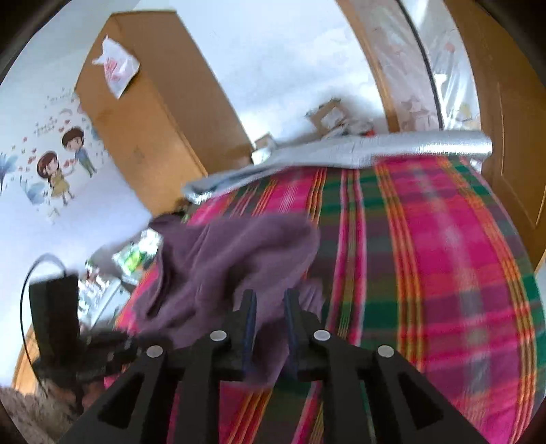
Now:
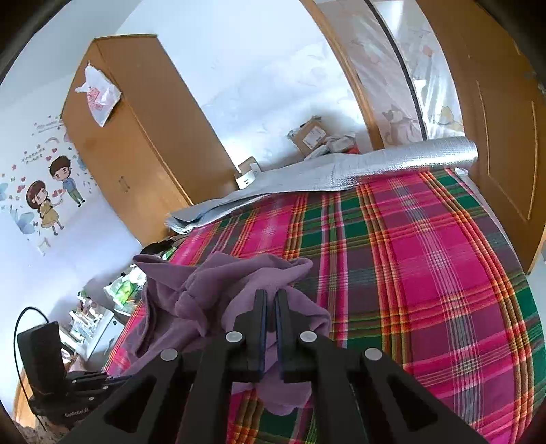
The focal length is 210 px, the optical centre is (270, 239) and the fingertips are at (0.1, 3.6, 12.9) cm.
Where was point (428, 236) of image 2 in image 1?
[443, 216]
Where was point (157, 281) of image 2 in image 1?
[173, 243]
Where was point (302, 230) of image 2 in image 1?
[321, 201]
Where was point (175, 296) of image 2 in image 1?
[190, 260]
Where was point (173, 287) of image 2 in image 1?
[188, 252]
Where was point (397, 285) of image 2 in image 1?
[412, 260]
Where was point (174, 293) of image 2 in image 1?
[190, 257]
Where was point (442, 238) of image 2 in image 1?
[456, 220]
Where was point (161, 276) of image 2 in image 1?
[177, 239]
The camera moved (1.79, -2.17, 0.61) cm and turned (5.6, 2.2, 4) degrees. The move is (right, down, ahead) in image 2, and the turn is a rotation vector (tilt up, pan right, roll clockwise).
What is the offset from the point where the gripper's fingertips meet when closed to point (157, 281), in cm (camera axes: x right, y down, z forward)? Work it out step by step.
Same point in image 1: (173, 243)
Lens distortion: too large to triangulate
Estimated depth: about 31.2 cm
Right of the camera: about -19.1 cm
Down from the camera: about 7.0 cm
From the fingertips = (right, down, depth) - fingertips = (-19.1, 7.0, 31.2) - (0.1, 3.6, 12.9) = (-19.2, 3.4, 18.3) cm
Between the fingers? no
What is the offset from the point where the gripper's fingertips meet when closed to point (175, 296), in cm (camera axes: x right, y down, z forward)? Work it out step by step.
Same point in image 1: (190, 260)
Lens distortion: too large to triangulate
Estimated depth: about 30.5 cm
Right of the camera: about -15.4 cm
Down from the camera: about 9.1 cm
From the fingertips = (right, down, depth) - fingertips = (-15.4, 9.1, 30.5) - (0.1, 3.6, 12.9) = (-15.5, 5.5, 17.6) cm
Between the fingers? no
